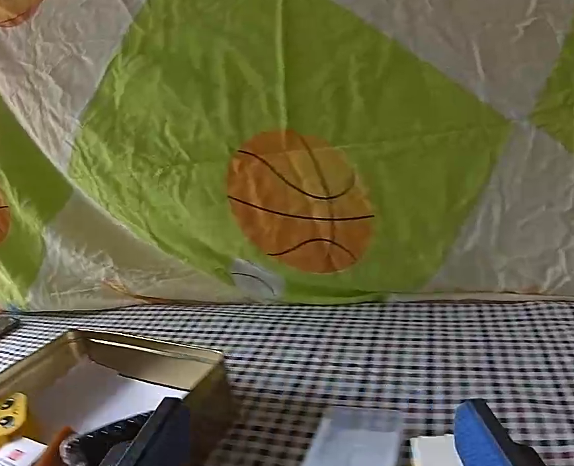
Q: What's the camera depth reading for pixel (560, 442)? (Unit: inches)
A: 7.9 in.
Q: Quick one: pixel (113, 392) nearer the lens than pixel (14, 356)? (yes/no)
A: Yes.
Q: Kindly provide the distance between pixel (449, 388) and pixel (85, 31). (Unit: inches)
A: 22.2 in.
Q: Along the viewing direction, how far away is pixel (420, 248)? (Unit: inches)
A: 16.4 in.
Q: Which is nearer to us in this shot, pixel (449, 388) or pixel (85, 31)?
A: Pixel (449, 388).
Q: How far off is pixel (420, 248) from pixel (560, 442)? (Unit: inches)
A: 9.9 in.
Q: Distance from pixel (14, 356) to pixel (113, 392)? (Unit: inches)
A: 8.9 in.
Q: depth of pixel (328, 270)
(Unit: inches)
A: 17.5 in.
